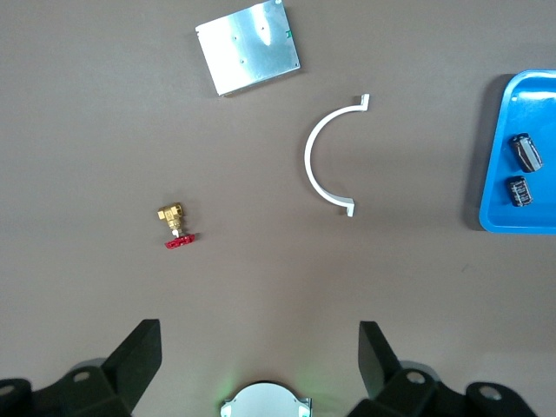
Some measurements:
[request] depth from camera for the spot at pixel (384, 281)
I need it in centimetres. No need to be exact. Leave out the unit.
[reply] 64
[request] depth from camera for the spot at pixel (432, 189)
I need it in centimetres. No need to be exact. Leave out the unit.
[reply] 59
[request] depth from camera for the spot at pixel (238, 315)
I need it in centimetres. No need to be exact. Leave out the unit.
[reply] 66
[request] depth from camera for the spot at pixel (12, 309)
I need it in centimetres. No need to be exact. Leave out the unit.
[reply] 65
